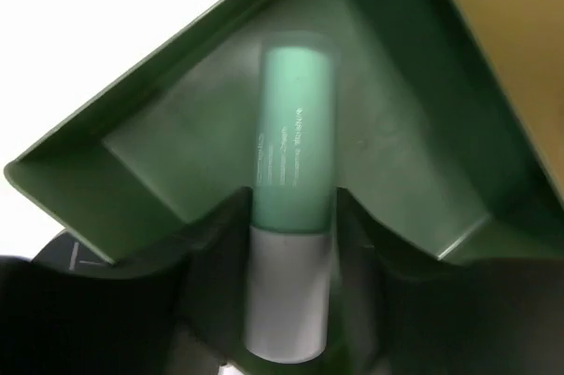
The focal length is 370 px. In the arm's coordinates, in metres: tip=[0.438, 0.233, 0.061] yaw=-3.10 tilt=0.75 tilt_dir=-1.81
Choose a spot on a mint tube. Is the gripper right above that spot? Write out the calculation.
Mint tube: pixel (295, 153)
Spot straight below the gripper: (292, 195)
Offset right in the picture ≈ -0.004 m
Offset up in the picture ≈ 0.020 m
Picture right, in the arm's axes = (cos(yaw), sin(yaw)) = (cos(-3.10), sin(-3.10)) = (-0.999, -0.042)
Picture up, in the arm's axes = (-sin(yaw), cos(yaw)) = (0.042, -0.999)
Move = offset right · picture right + offset up · picture up = -0.004 · (-0.999, -0.042) + 0.020 · (0.042, -0.999) = (0.005, -0.020) m
New position = tip + move = (0.438, 0.233) + (0.005, -0.020) = (0.443, 0.213) m
Length of the move = √(0.005² + (-0.020)²) = 0.021 m
Lined up (within 0.02 m)? 0.021 ≥ 0.02, so no
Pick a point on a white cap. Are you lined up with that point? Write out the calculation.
White cap: pixel (289, 265)
Spot straight below the gripper: (292, 195)
Offset right in the picture ≈ -0.007 m
Offset up in the picture ≈ -0.017 m
Picture right, in the arm's axes = (cos(yaw), sin(yaw)) = (cos(-3.10), sin(-3.10)) = (-0.999, -0.042)
Picture up, in the arm's axes = (-sin(yaw), cos(yaw)) = (0.042, -0.999)
Move = offset right · picture right + offset up · picture up = -0.007 · (-0.999, -0.042) + (-0.017) · (0.042, -0.999) = (0.006, 0.017) m
New position = tip + move = (0.438, 0.233) + (0.006, 0.017) = (0.444, 0.250) m
Length of the move = √(0.006² + 0.017²) = 0.018 m
Lined up (within 0.02 m)? 0.018 < 0.02, so yes
